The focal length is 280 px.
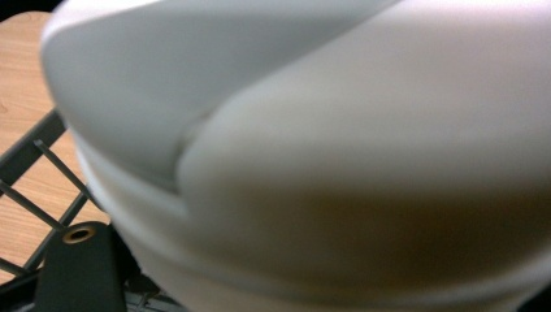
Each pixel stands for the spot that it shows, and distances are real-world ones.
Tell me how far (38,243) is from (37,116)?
14.7 centimetres

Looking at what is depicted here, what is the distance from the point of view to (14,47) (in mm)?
350

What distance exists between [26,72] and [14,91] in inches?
1.45

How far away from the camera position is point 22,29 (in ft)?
1.246

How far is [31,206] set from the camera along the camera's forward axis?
0.110m

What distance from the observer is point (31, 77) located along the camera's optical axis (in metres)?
0.308

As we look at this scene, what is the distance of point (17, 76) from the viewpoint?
31.0 cm

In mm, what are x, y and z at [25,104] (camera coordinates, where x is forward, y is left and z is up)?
(279, 248, 51)

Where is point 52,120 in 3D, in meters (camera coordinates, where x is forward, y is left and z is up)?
(0.093, 0.074, 0.012)

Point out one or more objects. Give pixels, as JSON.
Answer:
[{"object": "white bowl", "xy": [325, 148]}]

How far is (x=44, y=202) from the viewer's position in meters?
0.205

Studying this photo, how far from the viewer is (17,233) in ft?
0.611

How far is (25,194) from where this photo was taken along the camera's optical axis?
0.688ft
